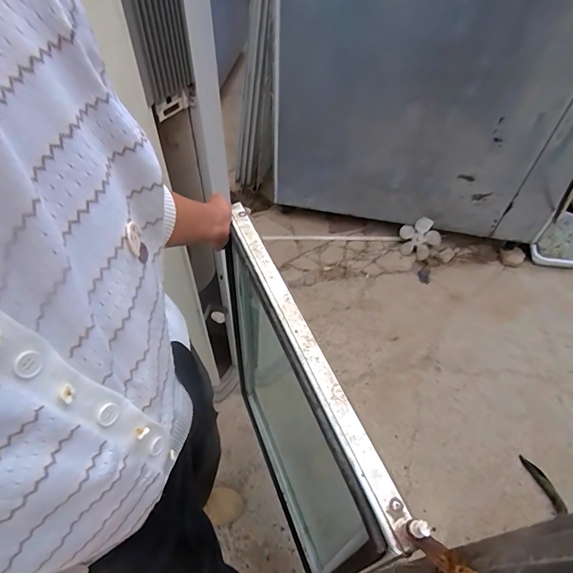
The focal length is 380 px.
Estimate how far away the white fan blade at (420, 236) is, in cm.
173.3
